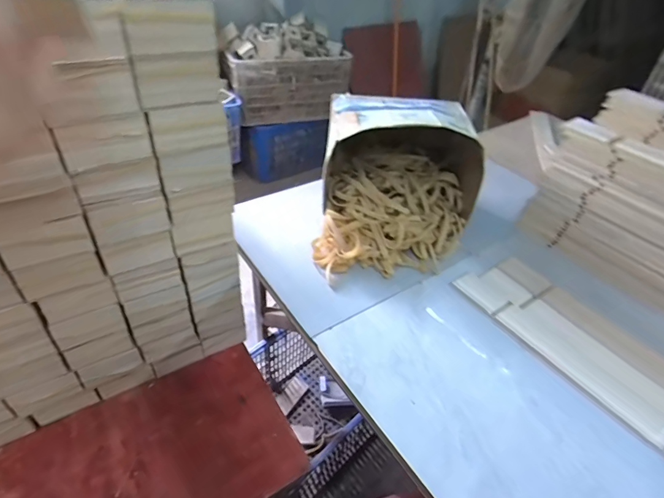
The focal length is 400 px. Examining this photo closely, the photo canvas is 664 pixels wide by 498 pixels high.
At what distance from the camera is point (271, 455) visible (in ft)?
2.375

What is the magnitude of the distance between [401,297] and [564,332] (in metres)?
0.284

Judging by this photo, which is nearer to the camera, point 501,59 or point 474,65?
point 501,59

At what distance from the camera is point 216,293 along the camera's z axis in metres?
0.766

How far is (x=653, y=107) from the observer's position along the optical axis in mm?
720

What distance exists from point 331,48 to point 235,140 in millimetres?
666

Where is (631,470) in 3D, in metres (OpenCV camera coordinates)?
(0.390, 0.288, 0.524)

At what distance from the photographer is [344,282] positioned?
0.735 meters

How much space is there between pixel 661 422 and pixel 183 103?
797 millimetres

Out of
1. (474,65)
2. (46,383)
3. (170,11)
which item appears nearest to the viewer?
(170,11)

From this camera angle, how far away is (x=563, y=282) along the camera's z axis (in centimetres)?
84.7

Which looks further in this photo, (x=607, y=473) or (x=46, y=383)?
(x=46, y=383)

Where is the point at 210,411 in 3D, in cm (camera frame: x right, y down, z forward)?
(-24.0, 32.0, 77.4)

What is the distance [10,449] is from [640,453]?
100.8cm

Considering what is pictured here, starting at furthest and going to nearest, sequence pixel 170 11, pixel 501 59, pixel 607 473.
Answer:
pixel 501 59, pixel 607 473, pixel 170 11

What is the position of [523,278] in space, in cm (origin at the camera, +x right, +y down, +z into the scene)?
(37.7, 5.7, 78.6)

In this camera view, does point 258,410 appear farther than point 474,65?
No

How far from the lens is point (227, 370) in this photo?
2.766 ft

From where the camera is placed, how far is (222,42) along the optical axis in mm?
1902

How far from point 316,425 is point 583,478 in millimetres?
834

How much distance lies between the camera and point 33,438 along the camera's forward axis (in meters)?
0.711

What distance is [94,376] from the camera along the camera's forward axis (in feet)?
2.349

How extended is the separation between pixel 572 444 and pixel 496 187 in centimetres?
58.5
